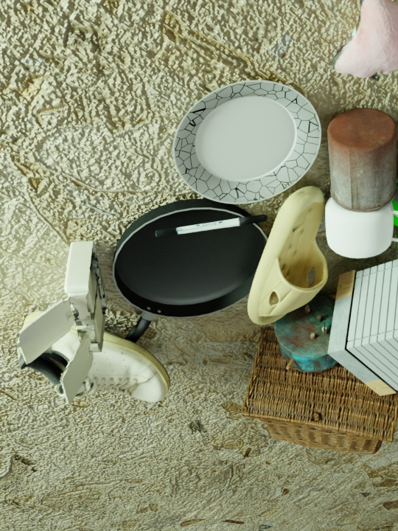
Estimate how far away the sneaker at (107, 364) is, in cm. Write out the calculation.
Opposite edges: (26, 365), (161, 363)
Real size across the view: about 20.0 cm
Size in pixels = sqrt((161 - 26)^2 + (365 - 363)^2) = 135 px
Focal length: about 680 px
Distance = focal length * real size / size in pixels = 680 * 20.0 / 135 = 100.7 cm
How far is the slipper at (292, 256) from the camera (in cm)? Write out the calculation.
Opposite edges: (314, 186), (263, 326)
Real size across the view: about 21.6 cm
Size in pixels = sqrt((314 - 263)^2 + (326 - 186)^2) = 149 px
Distance = focal length * real size / size in pixels = 680 * 21.6 / 149 = 98.6 cm
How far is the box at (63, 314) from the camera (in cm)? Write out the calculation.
Opposite edges: (92, 242), (20, 367)
Real size across the view: about 19.2 cm
Size in pixels = sqrt((92 - 20)^2 + (367 - 242)^2) = 144 px
Distance = focal length * real size / size in pixels = 680 * 19.2 / 144 = 90.7 cm
